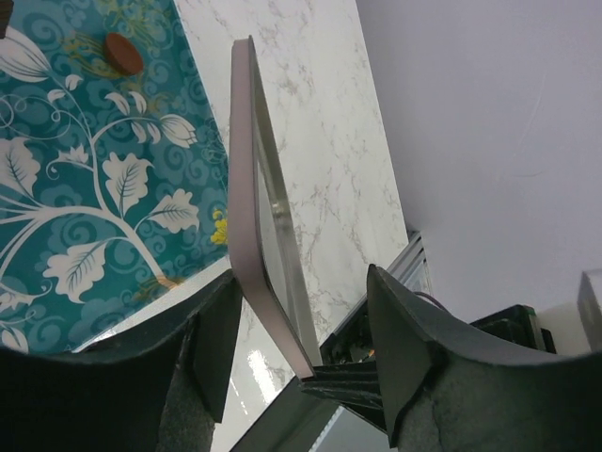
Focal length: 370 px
0.09 m forward along the gripper axis — would that still leave it short of the teal floral tray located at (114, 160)? (Y/N) Answer: Y
What side-to-side motion aligns the claw with the teal floral tray? Answer: left by 0.171 m
